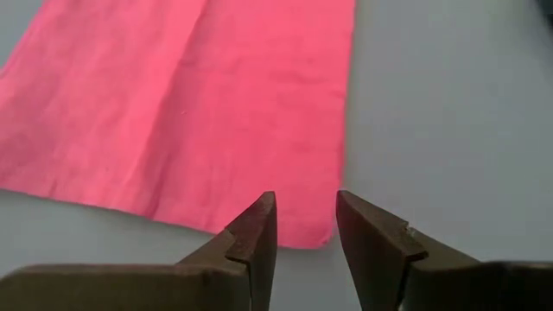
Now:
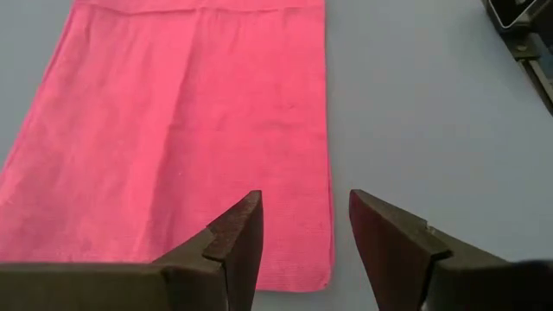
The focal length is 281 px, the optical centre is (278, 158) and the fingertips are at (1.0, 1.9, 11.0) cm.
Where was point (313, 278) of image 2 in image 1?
[312, 235]
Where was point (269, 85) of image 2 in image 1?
[290, 34]
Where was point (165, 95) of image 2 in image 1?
[178, 29]
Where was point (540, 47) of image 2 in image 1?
out of view
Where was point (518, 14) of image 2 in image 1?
out of view
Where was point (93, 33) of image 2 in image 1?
out of view
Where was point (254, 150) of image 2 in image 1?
[266, 100]
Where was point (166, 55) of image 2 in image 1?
out of view
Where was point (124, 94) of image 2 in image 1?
[135, 22]
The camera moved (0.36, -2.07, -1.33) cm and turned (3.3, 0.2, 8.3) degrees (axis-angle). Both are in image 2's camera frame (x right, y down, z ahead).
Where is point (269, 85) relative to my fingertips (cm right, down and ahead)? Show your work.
In image 1: (290, 34)
Lens distortion: small
With the camera's turn undone = (290, 34) rotated by (-3.3, -0.2, -8.3) degrees = (272, 52)
Disparity in y = 52 - 85 = -33 px
Pixels from centre = 52 - 158 = -106 px
Depth = (focal length * move down - pixels from centre * move ahead) / disparity = (281 * (-2.07) - (-106) * (-1.33)) / (-33) = (-581.67 - 140.98) / (-33) = -722.65 / (-33) = 21.9 cm
Right of the camera = (x - centre x) * depth / focal length = (269 - 278) * 21.9 / 281 = -0.7 cm
Down from the camera = (y - centre y) * depth / focal length = (85 - 158) * 21.9 / 281 = -5.7 cm
Offset = (right, down, depth) - fingertips = (-0.7, -5.7, 21.9) - (1.0, 1.9, 11.0) = (-1.7, -7.6, 10.9) cm
Is that point where the fingertips would close? no
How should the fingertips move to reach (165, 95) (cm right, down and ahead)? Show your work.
In image 1: (178, 29)
Lens distortion: small
With the camera's turn undone = (178, 29) rotated by (-3.3, -0.2, -8.3) degrees = (163, 63)
Disparity in y = 63 - 95 = -32 px
Pixels from centre = 63 - 158 = -95 px
Depth = (focal length * move down - pixels from centre * move ahead) / disparity = (281 * (-2.07) - (-95) * (-1.33)) / (-32) = (-581.67 - 126.35) / (-32) = -708.02 / (-32) = 22.1 cm
Right of the camera = (x - centre x) * depth / focal length = (165 - 278) * 22.1 / 281 = -8.9 cm
Down from the camera = (y - centre y) * depth / focal length = (95 - 158) * 22.1 / 281 = -5.0 cm
Offset = (right, down, depth) - fingertips = (-8.9, -5.0, 22.1) - (1.0, 1.9, 11.0) = (-9.9, -6.9, 11.1) cm
Is that point where the fingertips would close? no
